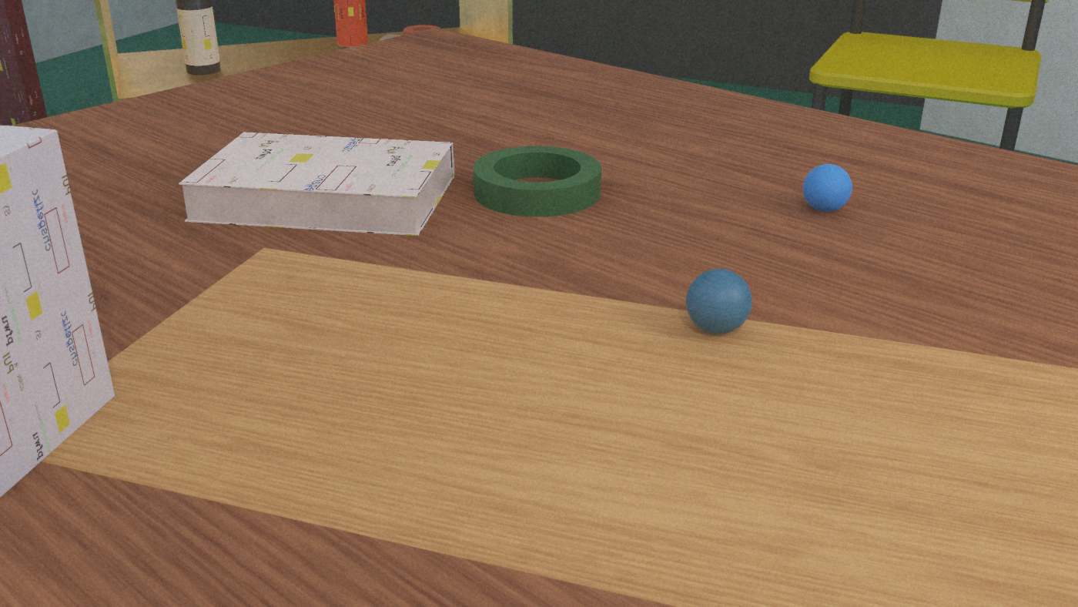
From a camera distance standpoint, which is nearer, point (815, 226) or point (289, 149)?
point (815, 226)

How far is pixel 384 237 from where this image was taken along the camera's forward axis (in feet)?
2.716

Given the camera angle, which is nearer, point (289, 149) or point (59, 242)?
point (59, 242)

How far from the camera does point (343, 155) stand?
35.45 inches

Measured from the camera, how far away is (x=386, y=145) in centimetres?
92.6

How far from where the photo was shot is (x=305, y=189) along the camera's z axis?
2.718ft

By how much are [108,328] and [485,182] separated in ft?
1.065

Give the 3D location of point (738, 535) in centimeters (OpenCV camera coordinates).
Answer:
(9.7, 11.3, 50.8)

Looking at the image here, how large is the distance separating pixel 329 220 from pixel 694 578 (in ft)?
1.549

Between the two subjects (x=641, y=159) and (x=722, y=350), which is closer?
(x=722, y=350)

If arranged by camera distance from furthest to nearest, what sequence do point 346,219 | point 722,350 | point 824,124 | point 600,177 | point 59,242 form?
point 824,124
point 600,177
point 346,219
point 722,350
point 59,242

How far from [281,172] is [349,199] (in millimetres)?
77

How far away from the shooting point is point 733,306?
2.173 ft

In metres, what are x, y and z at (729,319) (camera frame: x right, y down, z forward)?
(0.122, 0.010, 0.665)

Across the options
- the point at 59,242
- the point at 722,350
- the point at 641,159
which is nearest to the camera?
the point at 59,242

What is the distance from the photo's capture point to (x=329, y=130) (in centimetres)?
107.0

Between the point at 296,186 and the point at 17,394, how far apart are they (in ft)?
1.114

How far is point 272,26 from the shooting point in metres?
4.540

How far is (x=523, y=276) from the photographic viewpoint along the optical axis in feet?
2.513

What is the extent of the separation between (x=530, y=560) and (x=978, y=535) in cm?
21.9

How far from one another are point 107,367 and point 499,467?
0.242 m

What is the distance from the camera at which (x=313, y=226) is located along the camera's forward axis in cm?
84.3

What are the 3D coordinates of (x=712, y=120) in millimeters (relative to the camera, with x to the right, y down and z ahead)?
(184, -194, 1103)
